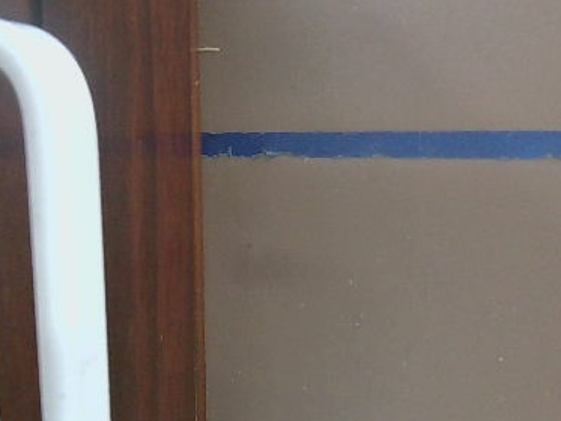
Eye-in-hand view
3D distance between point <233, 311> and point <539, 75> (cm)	14.2
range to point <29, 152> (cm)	11.5
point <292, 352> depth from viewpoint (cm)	27.9
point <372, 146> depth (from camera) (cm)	26.3
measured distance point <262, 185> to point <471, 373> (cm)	10.6
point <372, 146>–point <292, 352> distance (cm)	8.7
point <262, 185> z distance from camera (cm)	27.5
